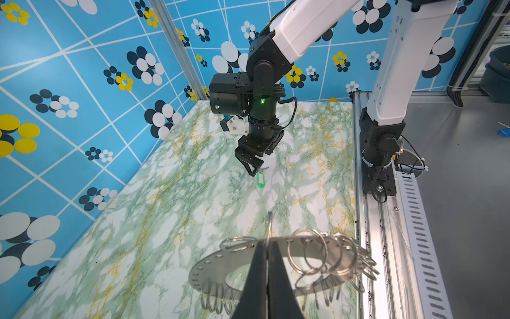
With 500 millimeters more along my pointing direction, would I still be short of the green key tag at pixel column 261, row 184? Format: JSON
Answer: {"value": false}
